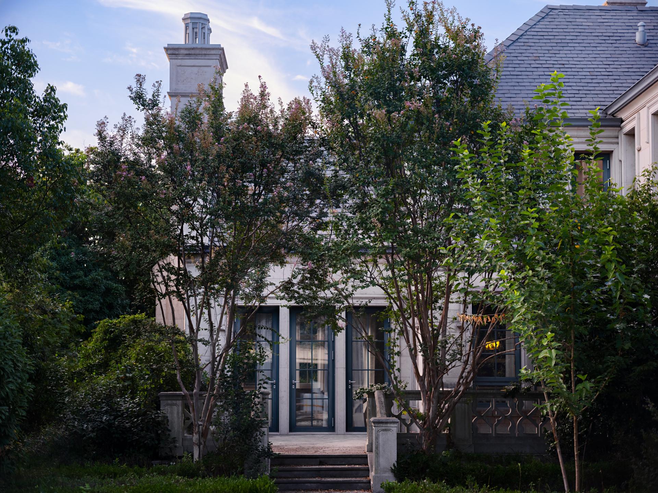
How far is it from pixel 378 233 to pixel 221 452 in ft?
13.7

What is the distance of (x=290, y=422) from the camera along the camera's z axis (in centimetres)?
1444

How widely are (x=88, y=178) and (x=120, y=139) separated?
2.61 ft

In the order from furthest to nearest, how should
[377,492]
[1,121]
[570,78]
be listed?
[570,78], [377,492], [1,121]

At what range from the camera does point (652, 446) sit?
8186 millimetres

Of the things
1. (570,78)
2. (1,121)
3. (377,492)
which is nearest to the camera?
(1,121)

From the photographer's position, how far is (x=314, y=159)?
417 inches

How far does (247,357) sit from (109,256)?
2.77 m

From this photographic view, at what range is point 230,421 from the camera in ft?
32.7

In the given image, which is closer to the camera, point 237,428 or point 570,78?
point 237,428

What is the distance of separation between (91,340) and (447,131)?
8.39m

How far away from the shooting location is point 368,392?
11.5 metres

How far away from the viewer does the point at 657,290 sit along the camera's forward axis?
328 inches

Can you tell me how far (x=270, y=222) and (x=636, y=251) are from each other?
211 inches

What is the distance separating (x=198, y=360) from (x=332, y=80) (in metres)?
5.05

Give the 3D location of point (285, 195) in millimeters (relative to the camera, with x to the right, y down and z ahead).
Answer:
(-706, -825, 10297)

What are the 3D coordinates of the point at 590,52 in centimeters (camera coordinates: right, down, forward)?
(600, -445, 1470)

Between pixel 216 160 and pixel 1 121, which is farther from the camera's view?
pixel 216 160

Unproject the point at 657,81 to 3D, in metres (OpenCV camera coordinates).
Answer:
(5.85, -2.94, 11.43)

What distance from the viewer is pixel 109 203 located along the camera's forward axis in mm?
10220

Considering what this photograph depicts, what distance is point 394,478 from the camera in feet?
31.3

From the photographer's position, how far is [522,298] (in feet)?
21.6

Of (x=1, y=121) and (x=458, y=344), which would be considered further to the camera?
(x=458, y=344)
